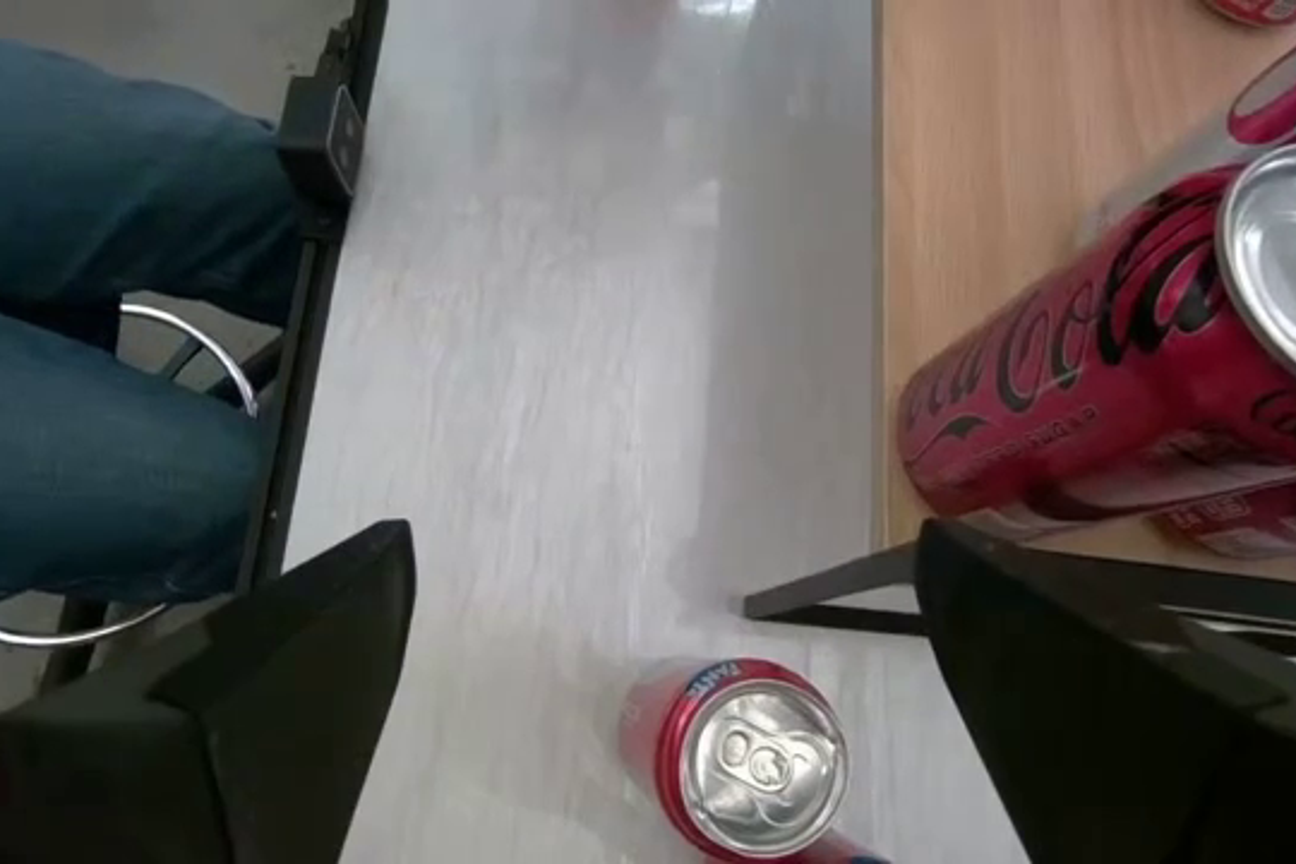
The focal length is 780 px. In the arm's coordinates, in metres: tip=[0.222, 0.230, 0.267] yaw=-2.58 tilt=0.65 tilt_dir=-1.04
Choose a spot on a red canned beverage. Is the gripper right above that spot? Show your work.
Red canned beverage: at (1287, 526)
Going straight down, the gripper lands at: (608, 638)
Gap right in the picture ≈ 0.173 m
Gap up in the picture ≈ 0.022 m
Picture right, in the arm's axes = (cos(yaw), sin(yaw)) = (cos(-2.58), sin(-2.58)) = (-0.846, -0.533)
Picture up, in the arm's axes = (-sin(yaw), cos(yaw)) = (0.533, -0.846)
Move = gap right * picture right + gap up * picture up = 0.173 * (-0.846, -0.533) + 0.022 * (0.533, -0.846) = (-0.135, -0.111) m
Goal = tip + move = (0.222, 0.230) + (-0.135, -0.111) = (0.087, 0.119) m
Distance to move = sqrt((-0.135)^2 + (-0.111)^2) = 0.175 m
Lined up (within 0.02 m)? 0.175 >= 0.02, so no
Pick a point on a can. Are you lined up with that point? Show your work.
Can: at (1160, 385)
Going straight down, the gripper lands at: (608, 638)
Gap right in the picture ≈ 0.099 m
Gap up in the picture ≈ 0.039 m
Picture right, in the arm's axes = (cos(yaw), sin(yaw)) = (cos(-2.58), sin(-2.58)) = (-0.846, -0.533)
Picture up, in the arm's axes = (-sin(yaw), cos(yaw)) = (0.533, -0.846)
Move = gap right * picture right + gap up * picture up = 0.099 * (-0.846, -0.533) + 0.039 * (0.533, -0.846) = (-0.063, -0.086) m
Goal = tip + move = (0.222, 0.230) + (-0.063, -0.086) = (0.159, 0.144) m
Distance to move = sqrt((-0.063)^2 + (-0.086)^2) = 0.107 m
Lined up (within 0.02 m)? 0.107 >= 0.02, so no
